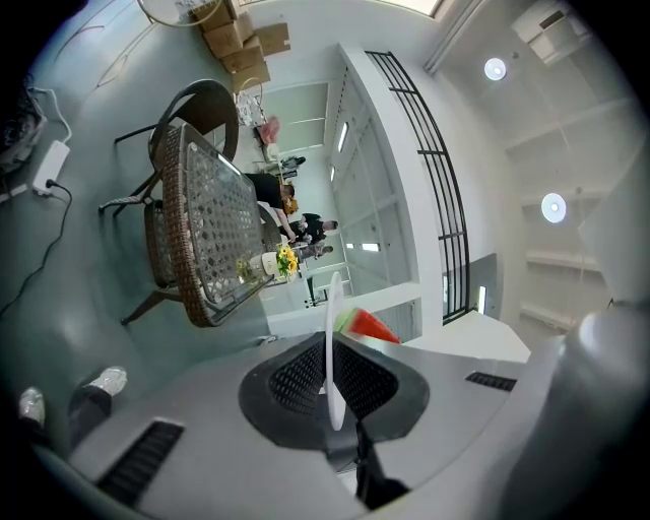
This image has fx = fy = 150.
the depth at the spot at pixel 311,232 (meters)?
2.619
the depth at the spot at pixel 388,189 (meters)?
2.595
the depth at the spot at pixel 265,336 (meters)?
1.633
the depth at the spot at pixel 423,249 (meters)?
1.908
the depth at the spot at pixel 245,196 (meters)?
0.703
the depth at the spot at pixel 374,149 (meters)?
2.603
